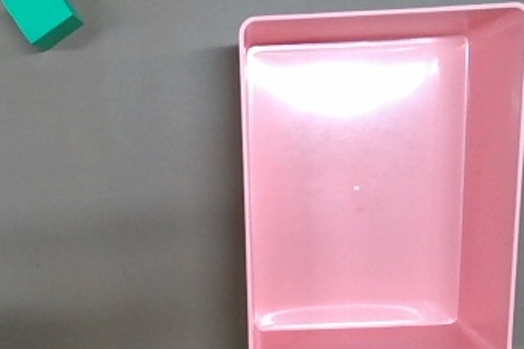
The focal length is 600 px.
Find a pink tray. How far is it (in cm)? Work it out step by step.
Location: (384, 116)
Endpoints: (246, 194), (519, 185)
Size in pixels = sqrt((519 - 246)^2 + (194 - 185)^2) = 273 px
Actual size: about 25.4 cm
Distance from the camera = focal length * actual size / size in pixels = 600 * 25.4 / 273 = 55.8 cm
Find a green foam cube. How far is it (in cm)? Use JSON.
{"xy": [37, 3], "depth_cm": 54.6}
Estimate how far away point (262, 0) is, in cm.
58.6
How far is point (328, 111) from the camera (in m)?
0.604
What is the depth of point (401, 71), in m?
0.592
